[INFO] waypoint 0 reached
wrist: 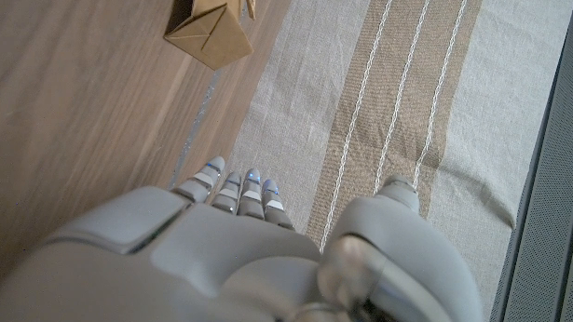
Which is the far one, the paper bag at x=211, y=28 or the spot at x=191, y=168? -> spot at x=191, y=168
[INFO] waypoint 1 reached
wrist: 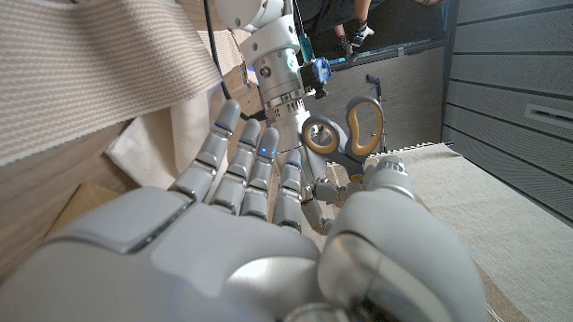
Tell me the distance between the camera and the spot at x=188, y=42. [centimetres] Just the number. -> 19.9
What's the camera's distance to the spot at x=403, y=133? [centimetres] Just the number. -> 208.3
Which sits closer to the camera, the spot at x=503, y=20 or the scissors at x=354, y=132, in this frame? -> scissors at x=354, y=132
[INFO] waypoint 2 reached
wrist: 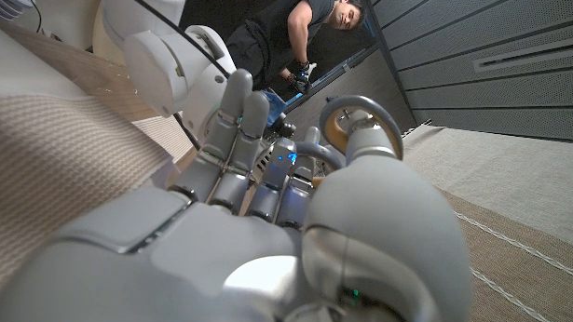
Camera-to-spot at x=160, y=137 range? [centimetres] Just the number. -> 34.1
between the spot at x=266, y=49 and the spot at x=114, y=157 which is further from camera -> spot at x=266, y=49
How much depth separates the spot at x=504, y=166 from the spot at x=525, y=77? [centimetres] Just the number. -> 58.7
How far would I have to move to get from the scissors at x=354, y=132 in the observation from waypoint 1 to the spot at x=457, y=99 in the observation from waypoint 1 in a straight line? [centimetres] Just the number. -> 220.1
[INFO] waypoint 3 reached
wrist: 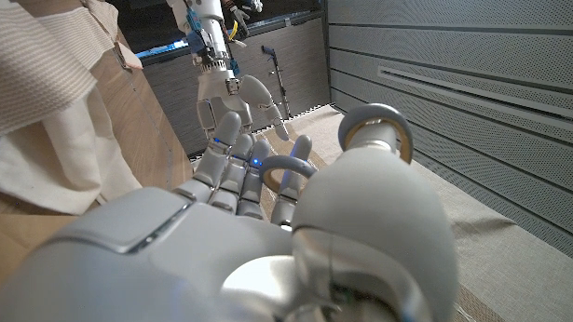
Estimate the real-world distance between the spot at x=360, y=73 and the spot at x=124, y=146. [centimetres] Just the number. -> 199.9
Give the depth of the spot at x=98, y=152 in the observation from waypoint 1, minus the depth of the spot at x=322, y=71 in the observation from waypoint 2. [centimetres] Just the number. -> -181.9
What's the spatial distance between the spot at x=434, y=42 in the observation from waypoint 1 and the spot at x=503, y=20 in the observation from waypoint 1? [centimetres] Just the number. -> 46.3
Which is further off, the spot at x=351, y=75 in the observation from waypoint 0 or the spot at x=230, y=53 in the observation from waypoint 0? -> spot at x=351, y=75 in the observation from waypoint 0
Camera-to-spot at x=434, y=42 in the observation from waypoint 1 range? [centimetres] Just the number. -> 181.2
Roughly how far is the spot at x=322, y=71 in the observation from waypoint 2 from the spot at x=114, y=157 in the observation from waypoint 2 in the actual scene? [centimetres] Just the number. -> 204.0
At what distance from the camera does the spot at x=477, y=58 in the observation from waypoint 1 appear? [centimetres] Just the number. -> 160.0
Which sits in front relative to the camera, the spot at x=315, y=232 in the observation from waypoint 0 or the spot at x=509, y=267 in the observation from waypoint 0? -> spot at x=315, y=232 in the observation from waypoint 0
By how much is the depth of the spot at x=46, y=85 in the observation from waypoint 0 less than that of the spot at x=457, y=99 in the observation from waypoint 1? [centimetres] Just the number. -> 174.1
